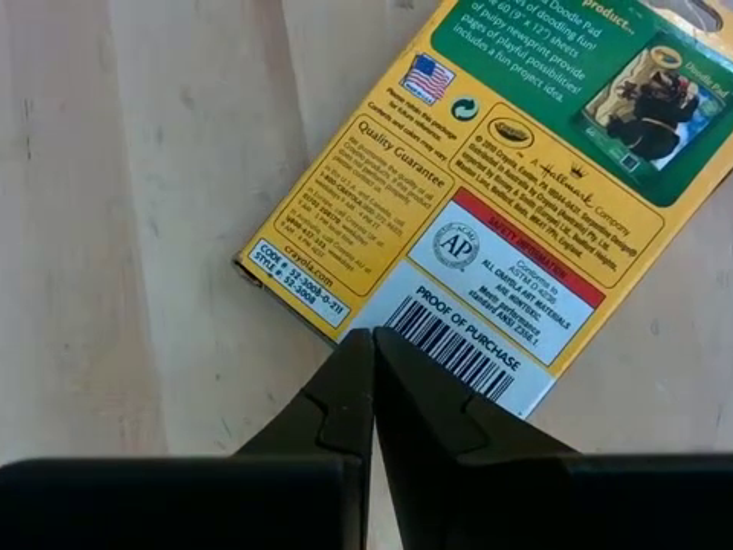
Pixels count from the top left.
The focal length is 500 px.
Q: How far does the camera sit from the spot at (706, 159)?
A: Estimated at 10.0 centimeters.
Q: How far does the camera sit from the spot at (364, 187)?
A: Estimated at 10.5 centimeters.
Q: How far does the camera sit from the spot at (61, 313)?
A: Estimated at 11.2 centimeters.
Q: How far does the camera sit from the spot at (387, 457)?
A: Estimated at 9.5 centimeters.
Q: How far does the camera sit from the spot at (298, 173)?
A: Estimated at 11.3 centimeters.
